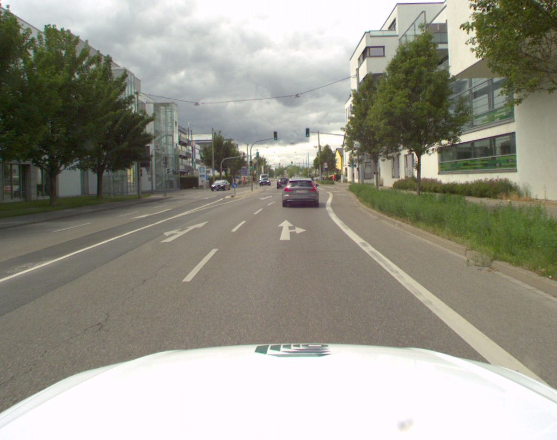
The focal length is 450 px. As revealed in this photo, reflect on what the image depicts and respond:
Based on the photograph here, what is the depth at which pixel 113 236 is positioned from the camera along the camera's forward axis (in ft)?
40.8

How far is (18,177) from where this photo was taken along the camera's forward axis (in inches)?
1504

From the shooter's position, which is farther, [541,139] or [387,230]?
[541,139]

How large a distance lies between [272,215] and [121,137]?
23489 mm

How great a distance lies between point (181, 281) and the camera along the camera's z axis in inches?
266

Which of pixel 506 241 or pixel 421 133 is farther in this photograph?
pixel 421 133

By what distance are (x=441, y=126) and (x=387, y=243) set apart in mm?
10663

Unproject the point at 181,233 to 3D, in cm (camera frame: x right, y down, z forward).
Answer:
(-271, 33, 1278)

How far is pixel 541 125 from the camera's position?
2095cm

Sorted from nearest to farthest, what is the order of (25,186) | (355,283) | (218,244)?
(355,283) → (218,244) → (25,186)

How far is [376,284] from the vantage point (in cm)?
645

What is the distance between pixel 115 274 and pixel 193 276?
137 cm

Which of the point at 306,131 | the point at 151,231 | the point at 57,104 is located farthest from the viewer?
the point at 306,131

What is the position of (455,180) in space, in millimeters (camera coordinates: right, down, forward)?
(12853, -2908, 32324)

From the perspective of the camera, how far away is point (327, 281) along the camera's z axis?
6.61 meters

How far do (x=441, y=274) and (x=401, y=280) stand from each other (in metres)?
0.83

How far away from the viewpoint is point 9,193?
3712cm

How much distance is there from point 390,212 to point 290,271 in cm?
960

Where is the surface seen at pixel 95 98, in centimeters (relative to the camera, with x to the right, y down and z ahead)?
(-1232, -812, 2969)

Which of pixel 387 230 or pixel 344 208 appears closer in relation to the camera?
pixel 387 230

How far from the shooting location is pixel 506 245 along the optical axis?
7545mm

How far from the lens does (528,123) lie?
72.3ft

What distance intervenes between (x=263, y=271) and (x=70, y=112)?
86.7 ft
